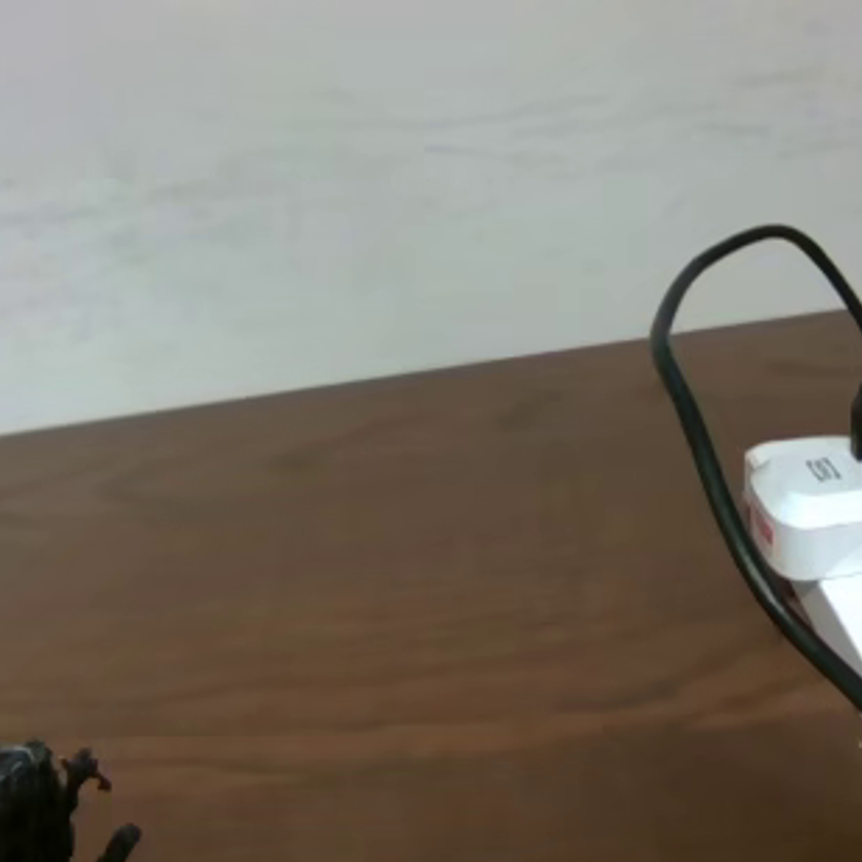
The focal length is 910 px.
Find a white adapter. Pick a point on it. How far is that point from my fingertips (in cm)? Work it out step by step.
Where the fingertips would meet: at (503, 830), depth ≈ 9.5 cm
White adapter: at (843, 514), depth ≈ 32.5 cm
Ahead = object depth - fingertip depth = 32.5 - 9.5 = 23.0 cm
Right of the fingertips ≈ 12.2 cm
Down from the fingertips ≈ -2.9 cm
Straight-line distance = √(ahead² + right² + down²) = √(23.0² + 12.2² + (-2.9)²) = 26.2 cm
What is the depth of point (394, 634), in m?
0.378
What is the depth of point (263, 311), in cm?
58.5
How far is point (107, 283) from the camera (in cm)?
57.0
